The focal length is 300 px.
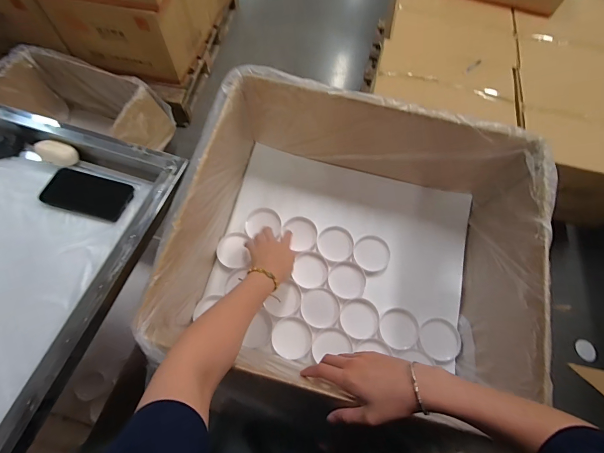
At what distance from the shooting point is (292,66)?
7.598ft

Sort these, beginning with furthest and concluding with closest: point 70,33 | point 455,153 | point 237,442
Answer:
point 70,33, point 455,153, point 237,442

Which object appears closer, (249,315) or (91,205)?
(249,315)

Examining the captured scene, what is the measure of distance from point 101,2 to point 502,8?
5.840 ft

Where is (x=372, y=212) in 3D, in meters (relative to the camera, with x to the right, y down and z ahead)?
(0.162, -0.032, 0.704)

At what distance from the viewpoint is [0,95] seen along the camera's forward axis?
1.22 metres

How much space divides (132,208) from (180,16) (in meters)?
1.25

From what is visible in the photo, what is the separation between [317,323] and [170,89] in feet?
4.76

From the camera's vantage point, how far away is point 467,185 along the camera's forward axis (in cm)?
67.7

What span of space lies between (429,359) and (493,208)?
0.32 meters

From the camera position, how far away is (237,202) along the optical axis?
0.70 meters

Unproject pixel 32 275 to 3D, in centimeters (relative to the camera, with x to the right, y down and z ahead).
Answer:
(-42.6, 7.8, 48.2)

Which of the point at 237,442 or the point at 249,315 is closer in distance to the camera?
the point at 249,315

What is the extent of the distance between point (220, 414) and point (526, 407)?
1.509 ft

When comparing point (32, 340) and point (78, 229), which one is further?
point (78, 229)

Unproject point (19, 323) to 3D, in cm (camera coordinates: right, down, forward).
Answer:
(-42.1, 14.5, 45.4)

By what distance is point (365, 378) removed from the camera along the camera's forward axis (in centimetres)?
36.7

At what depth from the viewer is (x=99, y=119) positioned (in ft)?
5.21

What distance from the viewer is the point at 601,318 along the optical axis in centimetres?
138.5

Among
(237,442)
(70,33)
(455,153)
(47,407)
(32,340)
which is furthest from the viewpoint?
(70,33)

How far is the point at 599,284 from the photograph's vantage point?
4.472ft

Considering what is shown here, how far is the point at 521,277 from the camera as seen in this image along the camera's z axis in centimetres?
47.1

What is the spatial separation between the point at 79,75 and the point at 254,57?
1.13 metres
